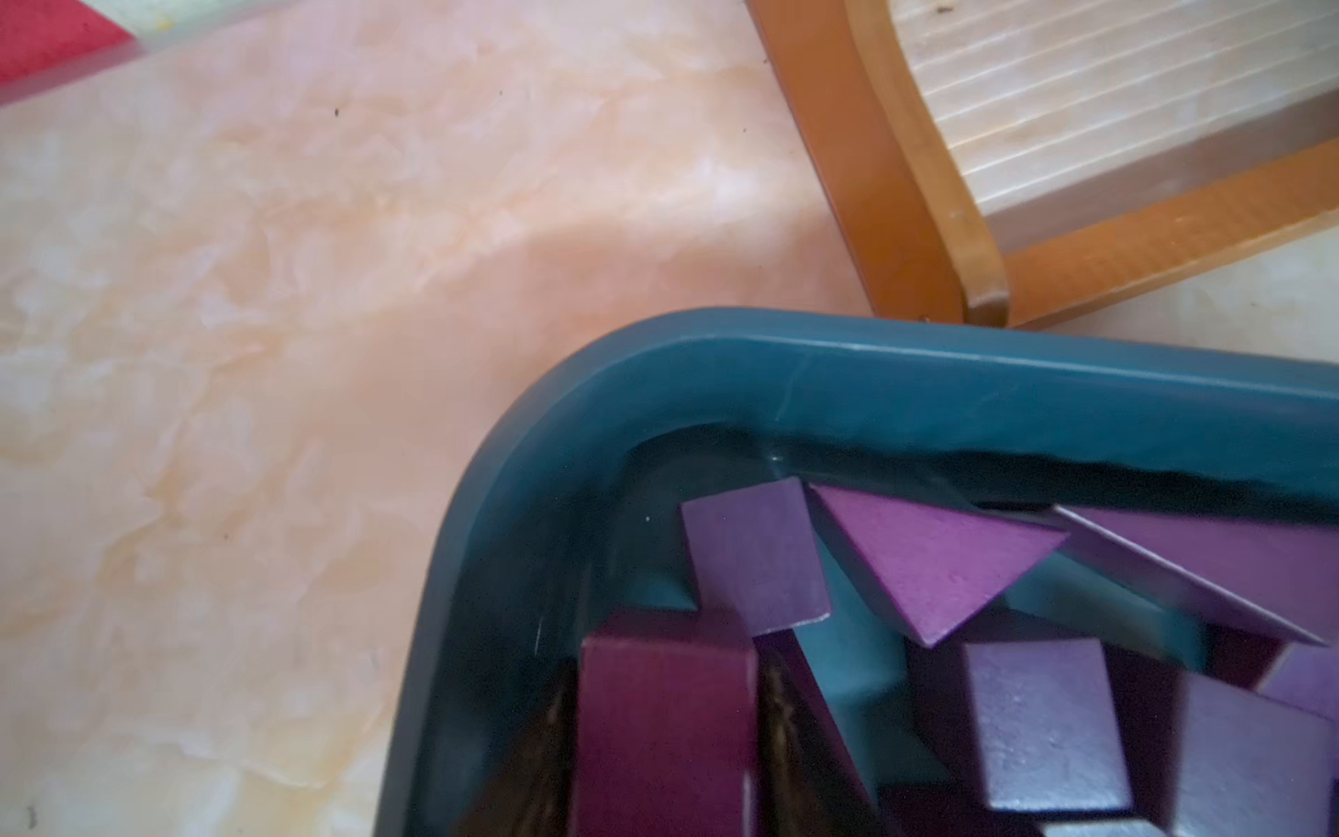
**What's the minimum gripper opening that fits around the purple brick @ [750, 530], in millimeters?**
27 mm

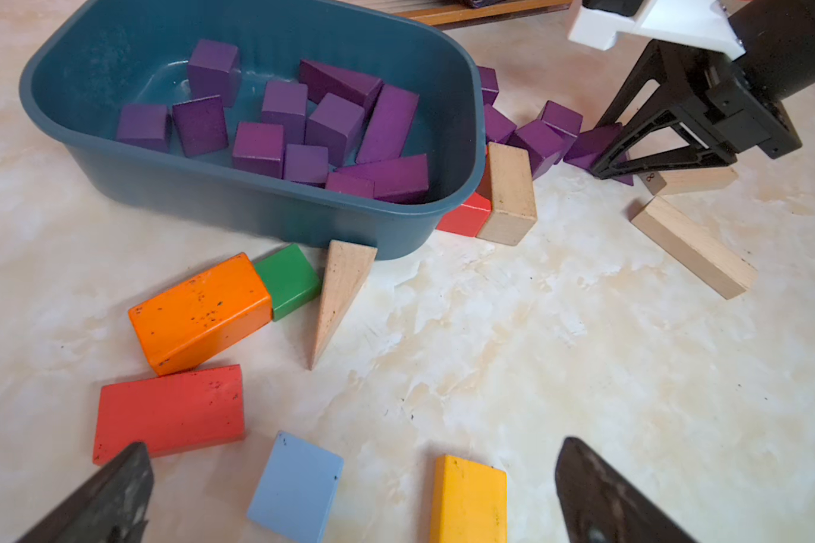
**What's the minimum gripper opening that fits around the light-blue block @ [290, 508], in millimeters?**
29 mm

